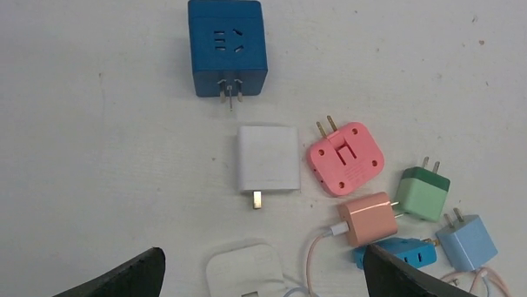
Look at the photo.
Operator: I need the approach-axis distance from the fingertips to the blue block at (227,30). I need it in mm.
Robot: Estimated 191 millimetres.
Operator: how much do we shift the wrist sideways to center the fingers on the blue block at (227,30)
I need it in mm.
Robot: Looks like 35 millimetres left.
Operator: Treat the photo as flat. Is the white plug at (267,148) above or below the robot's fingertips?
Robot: In the photo, the white plug at (267,148) is above the robot's fingertips.
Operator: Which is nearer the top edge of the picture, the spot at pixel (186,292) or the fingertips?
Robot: The fingertips are nearer the top of the picture than the spot at pixel (186,292).
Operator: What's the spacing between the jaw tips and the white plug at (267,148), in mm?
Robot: Around 157 millimetres to the white plug at (267,148).
